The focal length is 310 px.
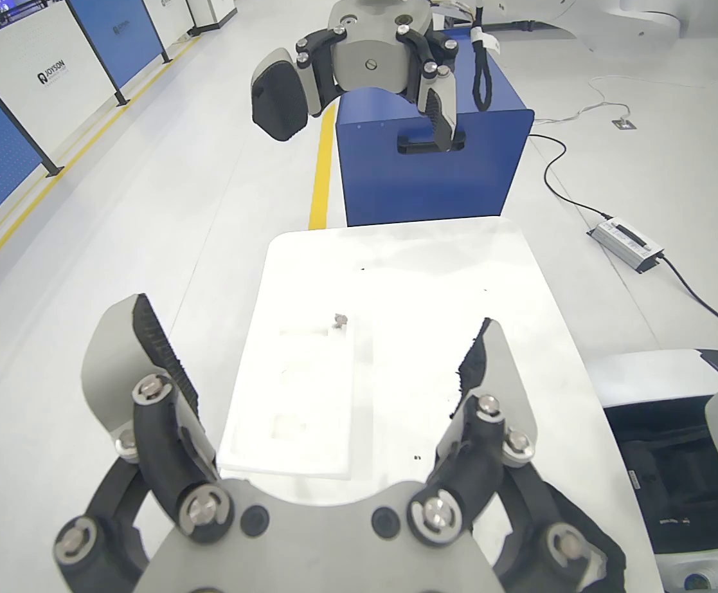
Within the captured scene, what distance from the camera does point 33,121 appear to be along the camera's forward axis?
2.229 meters

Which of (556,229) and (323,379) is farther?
(556,229)

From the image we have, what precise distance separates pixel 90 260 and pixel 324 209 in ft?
4.863

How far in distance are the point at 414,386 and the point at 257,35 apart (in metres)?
5.637

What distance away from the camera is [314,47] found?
0.685ft

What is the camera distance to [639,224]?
5.233 ft

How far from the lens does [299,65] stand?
21.2cm

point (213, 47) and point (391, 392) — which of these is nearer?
point (391, 392)

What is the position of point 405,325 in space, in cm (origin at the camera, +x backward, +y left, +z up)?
(-60.3, -8.8, -5.6)

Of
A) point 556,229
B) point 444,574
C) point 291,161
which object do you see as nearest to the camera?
point 444,574

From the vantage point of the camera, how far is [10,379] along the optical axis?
1.223 meters

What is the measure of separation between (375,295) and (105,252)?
6.401ft

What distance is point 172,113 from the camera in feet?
9.530

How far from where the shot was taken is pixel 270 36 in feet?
13.628

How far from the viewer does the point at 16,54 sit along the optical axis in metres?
2.009

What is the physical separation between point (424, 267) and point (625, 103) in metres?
2.780

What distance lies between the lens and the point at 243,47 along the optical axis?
4.007m

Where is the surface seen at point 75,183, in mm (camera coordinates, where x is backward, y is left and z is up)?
(-2294, 2409, 976)

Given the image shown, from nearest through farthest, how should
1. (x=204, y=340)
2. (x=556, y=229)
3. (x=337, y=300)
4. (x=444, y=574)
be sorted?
(x=444, y=574)
(x=337, y=300)
(x=204, y=340)
(x=556, y=229)

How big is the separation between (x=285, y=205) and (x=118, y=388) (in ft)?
6.213

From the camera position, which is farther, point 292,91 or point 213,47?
point 213,47

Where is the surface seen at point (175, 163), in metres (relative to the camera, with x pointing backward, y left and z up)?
(-2.284, 1.448, 1.066)

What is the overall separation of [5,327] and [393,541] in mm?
2415
